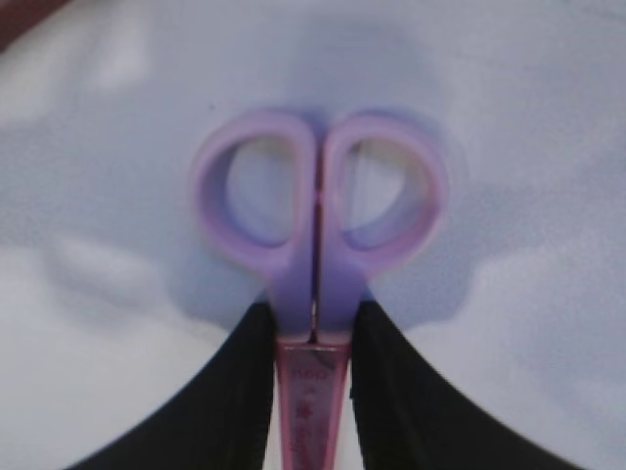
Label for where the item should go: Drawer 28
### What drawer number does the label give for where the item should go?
The label gives drawer number 28.

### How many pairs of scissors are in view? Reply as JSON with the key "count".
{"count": 1}

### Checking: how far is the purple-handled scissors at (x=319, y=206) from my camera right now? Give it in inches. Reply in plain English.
Maybe 3.9 inches.

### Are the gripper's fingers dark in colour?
Yes, they are.

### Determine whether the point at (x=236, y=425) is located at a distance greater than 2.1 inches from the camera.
yes

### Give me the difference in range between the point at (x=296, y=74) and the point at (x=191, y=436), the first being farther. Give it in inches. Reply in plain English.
That's about 1.0 inches.

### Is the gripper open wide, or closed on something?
Closed on something.

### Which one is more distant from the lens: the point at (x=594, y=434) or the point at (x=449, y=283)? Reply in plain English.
It would be the point at (x=594, y=434).

